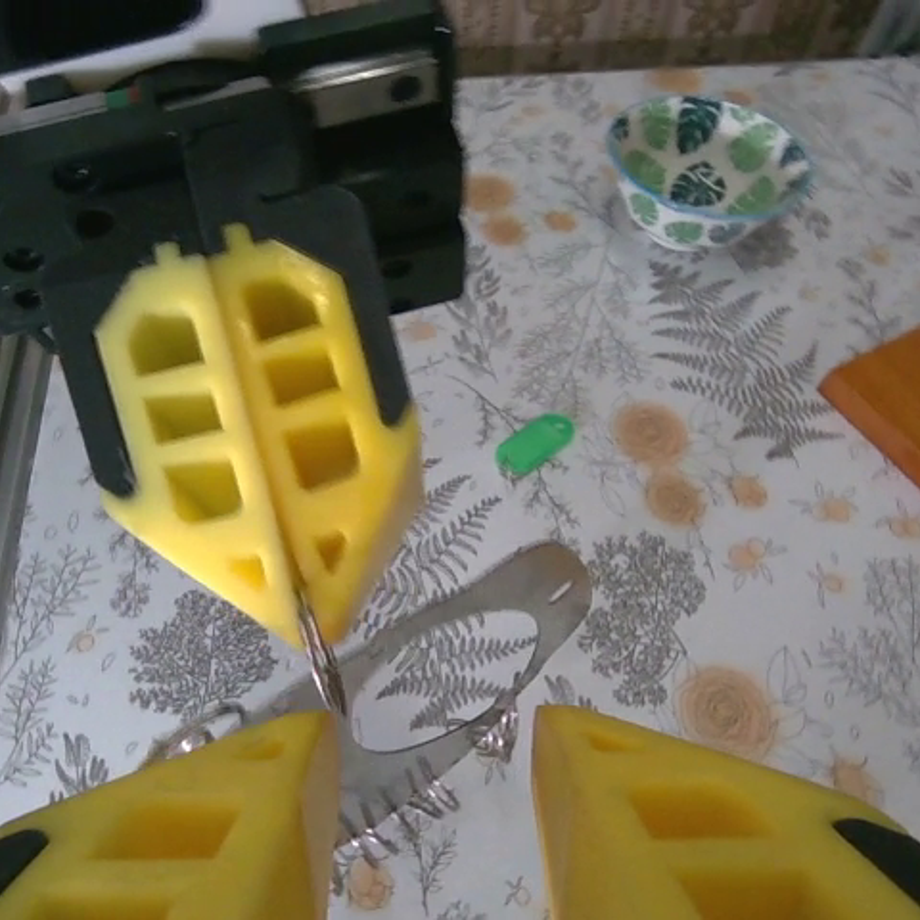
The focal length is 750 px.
<question>Relative to my gripper, is the green key at pixel x=526, y=451 on the left or the right?</question>
<answer>Right.</answer>
<question>Please estimate how far the green key at pixel x=526, y=451 lies ahead of the gripper tips along its pointing axis.</question>
<answer>11.1 in.</answer>
